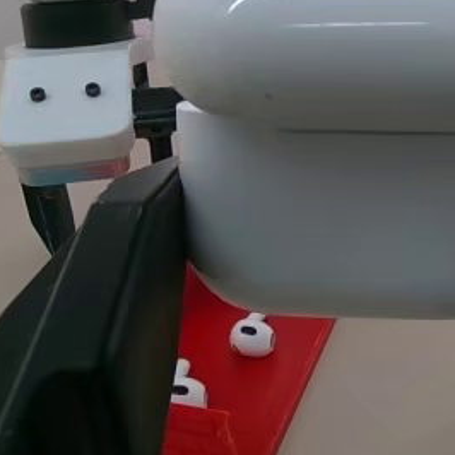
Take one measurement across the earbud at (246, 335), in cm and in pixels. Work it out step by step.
Real size ≈ 1.7 cm
Endpoints: (231, 335), (274, 335)
Apparent size = 274 - 231 = 43 px
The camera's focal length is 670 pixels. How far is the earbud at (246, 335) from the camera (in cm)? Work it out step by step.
Depth = focal length × real size / apparent size = 670 × 1.7 / 43 = 26.5 cm
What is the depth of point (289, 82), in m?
0.074
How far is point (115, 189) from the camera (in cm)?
8.8
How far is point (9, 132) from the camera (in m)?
0.232
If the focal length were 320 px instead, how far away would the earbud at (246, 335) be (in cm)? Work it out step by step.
Depth = focal length × real size / apparent size = 320 × 1.7 / 43 = 12.7 cm
